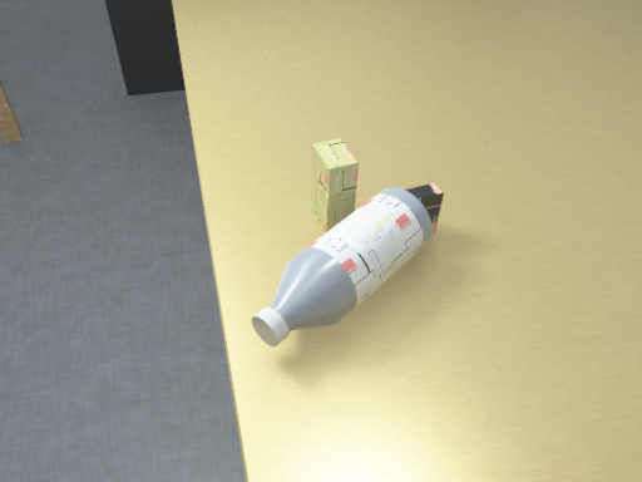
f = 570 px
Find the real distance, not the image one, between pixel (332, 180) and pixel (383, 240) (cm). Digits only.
8.2

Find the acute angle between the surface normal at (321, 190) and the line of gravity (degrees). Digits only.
90

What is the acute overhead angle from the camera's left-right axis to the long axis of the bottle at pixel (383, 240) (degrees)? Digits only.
48

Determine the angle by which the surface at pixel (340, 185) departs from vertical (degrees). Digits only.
0

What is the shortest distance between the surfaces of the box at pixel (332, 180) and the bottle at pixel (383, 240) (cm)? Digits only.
1.4

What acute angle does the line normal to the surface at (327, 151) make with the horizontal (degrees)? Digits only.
89

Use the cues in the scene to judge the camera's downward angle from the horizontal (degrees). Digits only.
45

